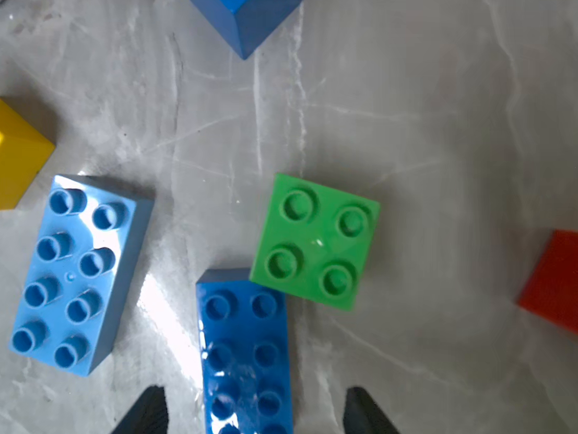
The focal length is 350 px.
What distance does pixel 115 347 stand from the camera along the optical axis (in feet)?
0.468

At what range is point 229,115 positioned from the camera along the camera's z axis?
139mm

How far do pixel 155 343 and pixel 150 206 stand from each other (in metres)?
0.054

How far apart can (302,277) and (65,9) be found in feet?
0.447

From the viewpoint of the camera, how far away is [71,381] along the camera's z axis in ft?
0.467

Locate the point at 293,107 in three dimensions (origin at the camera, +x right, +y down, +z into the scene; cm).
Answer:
(0.1, -4.0, 14.0)

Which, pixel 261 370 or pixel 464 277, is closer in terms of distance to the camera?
pixel 261 370

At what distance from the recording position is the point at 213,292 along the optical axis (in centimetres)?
12.2

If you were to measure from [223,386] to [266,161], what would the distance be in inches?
3.13

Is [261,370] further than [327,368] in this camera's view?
No

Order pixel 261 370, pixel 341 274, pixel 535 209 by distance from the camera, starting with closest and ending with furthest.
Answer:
pixel 341 274
pixel 261 370
pixel 535 209

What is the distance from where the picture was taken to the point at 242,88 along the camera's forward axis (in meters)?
0.138

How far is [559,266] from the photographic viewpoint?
139 millimetres

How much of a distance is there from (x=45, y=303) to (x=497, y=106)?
0.181m

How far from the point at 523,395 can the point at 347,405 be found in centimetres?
9.7

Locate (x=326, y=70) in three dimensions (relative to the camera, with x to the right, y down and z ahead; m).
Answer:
(0.014, -0.054, 0.140)

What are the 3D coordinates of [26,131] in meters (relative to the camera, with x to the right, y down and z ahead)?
(-0.102, -0.031, 0.125)

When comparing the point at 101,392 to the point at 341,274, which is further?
the point at 101,392

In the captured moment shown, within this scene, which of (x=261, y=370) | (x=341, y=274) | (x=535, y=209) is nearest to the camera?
(x=341, y=274)

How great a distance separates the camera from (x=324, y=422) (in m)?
0.150

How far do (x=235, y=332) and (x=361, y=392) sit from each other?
0.049 meters

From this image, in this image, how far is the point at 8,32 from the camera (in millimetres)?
131

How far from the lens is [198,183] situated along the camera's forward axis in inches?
5.50
